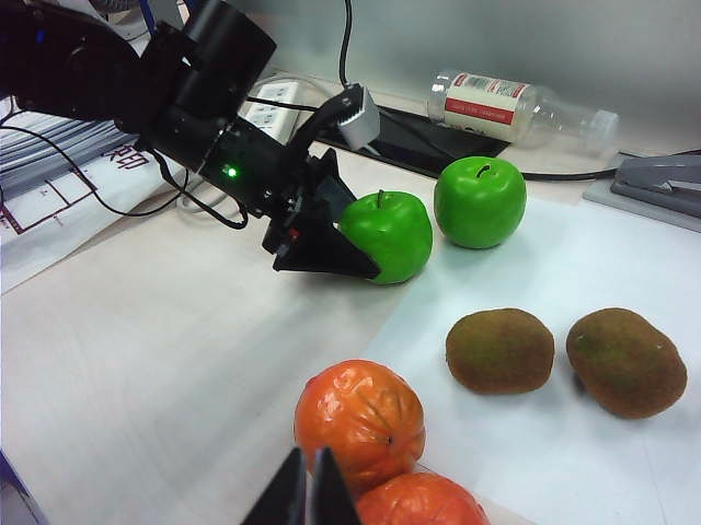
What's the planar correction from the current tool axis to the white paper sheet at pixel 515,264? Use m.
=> The alignment correction needed for the white paper sheet at pixel 515,264 in the gripper's own frame is 0.141 metres right and 0.149 metres down.
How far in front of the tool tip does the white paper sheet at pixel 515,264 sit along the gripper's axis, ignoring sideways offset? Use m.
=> Roughly 0.312 metres.
